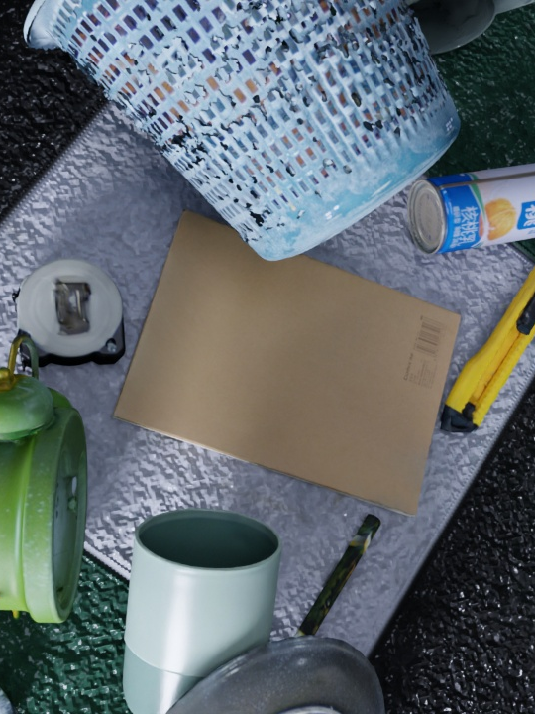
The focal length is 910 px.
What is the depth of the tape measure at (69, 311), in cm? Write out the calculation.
Opposite edges: (15, 311), (123, 311)
Physical size ≈ 6.6 cm
Size in the image = 123 - 15 = 108 px
Depth = focal length × physical size / size in the image = 910 × 6.6 / 108 = 55.6 cm
